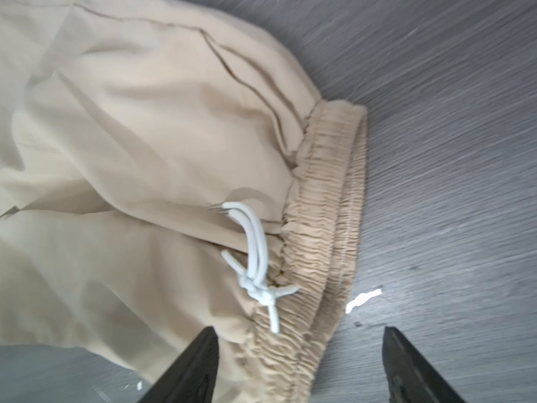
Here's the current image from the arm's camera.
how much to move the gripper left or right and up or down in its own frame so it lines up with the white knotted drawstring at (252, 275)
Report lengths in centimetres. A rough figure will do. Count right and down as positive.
-3, 3

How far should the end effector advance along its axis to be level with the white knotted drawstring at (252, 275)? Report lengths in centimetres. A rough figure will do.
7

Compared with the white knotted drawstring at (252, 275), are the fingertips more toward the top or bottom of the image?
bottom

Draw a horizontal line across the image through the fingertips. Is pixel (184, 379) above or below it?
below

